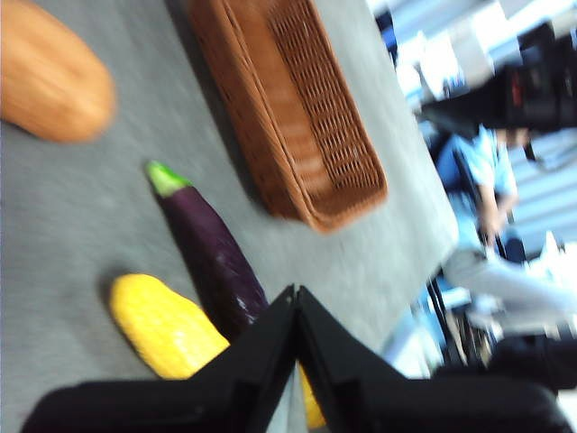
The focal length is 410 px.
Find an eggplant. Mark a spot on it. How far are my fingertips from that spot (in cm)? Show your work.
Where the fingertips would meet: pixel (295, 299), depth ≈ 13.3 cm
Eggplant: pixel (229, 289), depth ≈ 28.4 cm
Forward = object depth − fingertip depth = 28.4 − 13.3 = 15.1 cm
Right of the fingertips ≈ -4.6 cm
Down from the fingertips ≈ 2.3 cm
Straight-line distance = √(forward² + right² + down²) = √(15.1² + (-4.6)² + 2.3²) = 16.0 cm
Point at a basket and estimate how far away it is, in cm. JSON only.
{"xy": [315, 169], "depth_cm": 47.5}
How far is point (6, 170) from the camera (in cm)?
22.9
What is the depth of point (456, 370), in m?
0.522
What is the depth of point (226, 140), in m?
0.382
